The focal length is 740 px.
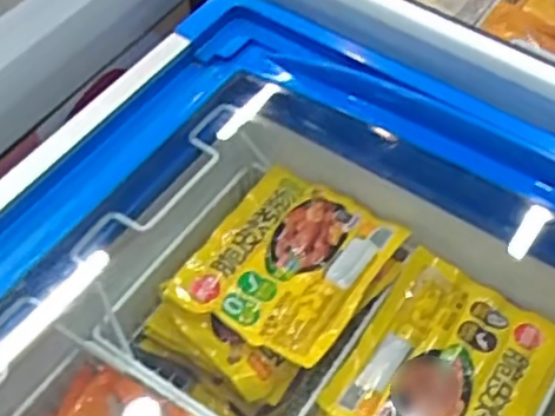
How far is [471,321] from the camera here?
741 mm

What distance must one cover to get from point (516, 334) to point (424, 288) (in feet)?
0.34

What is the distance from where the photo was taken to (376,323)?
730 mm

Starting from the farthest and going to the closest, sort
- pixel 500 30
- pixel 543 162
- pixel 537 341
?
pixel 500 30
pixel 537 341
pixel 543 162

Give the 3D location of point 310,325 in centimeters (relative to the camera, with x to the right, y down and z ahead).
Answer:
(3.2, 11.3, 70.4)

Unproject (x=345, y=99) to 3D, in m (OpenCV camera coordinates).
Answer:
(0.066, -0.103, 0.710)

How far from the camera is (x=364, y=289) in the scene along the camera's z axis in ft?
2.42

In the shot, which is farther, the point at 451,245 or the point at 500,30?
the point at 500,30

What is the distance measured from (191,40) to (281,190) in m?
0.18

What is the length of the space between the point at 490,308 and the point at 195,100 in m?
0.37

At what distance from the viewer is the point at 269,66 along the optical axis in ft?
2.46

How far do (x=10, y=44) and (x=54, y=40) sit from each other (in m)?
0.04

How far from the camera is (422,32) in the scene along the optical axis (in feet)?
2.44

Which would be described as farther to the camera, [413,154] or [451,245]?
[451,245]

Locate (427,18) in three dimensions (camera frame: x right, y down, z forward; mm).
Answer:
(150, -190, 743)

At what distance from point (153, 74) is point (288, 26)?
0.479ft

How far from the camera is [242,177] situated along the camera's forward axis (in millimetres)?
858

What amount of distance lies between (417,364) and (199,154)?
305mm

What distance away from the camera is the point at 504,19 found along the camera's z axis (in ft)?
3.32

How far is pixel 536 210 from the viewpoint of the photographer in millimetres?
649

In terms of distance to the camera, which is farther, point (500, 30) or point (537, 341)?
point (500, 30)

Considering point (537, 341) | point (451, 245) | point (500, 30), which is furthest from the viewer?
point (500, 30)

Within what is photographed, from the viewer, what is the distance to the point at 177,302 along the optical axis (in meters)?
0.74
